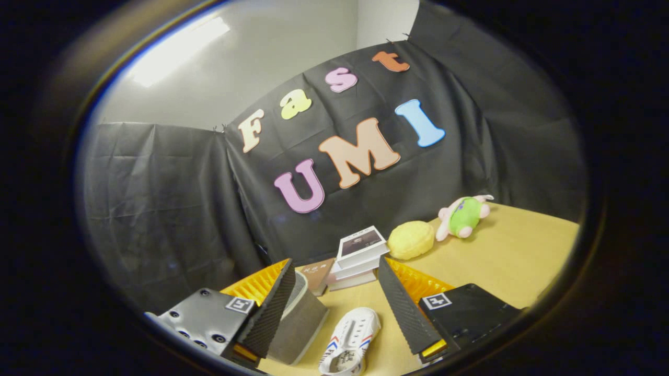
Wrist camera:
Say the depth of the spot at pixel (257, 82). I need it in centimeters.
107.9 cm.

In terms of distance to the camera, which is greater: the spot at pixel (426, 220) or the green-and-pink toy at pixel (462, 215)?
The spot at pixel (426, 220).

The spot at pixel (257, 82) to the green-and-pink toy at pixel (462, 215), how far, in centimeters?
177.2 cm.

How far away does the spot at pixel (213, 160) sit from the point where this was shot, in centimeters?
115.5 cm.

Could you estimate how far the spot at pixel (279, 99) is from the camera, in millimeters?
1113 mm.

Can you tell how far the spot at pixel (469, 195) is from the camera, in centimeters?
71.7 cm.

